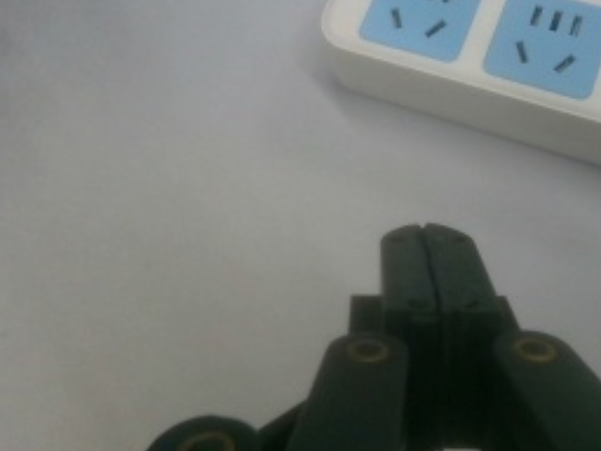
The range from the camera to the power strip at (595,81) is 0.143 m.
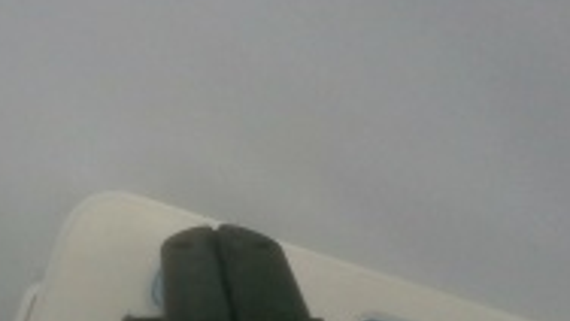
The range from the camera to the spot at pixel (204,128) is 0.174 m.
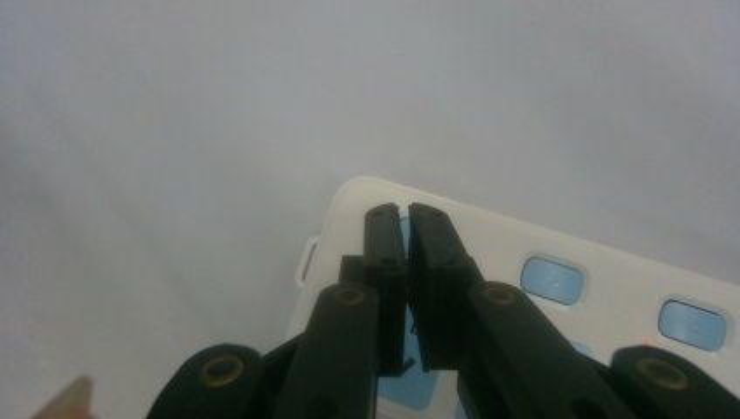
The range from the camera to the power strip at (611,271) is 0.117 m.
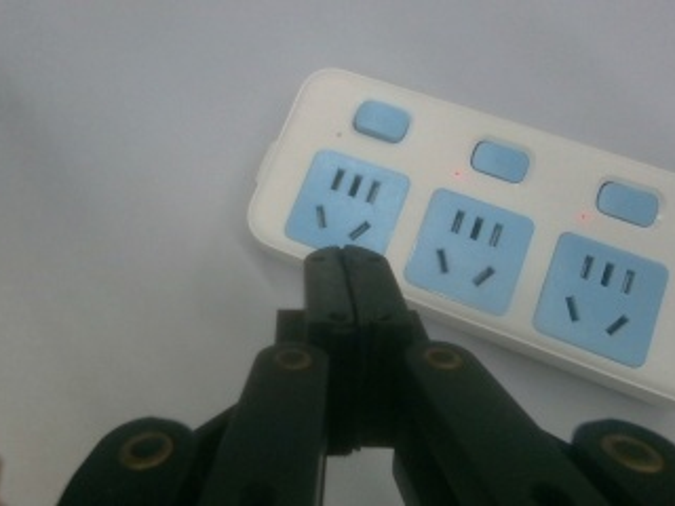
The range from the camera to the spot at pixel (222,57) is 0.199 m.
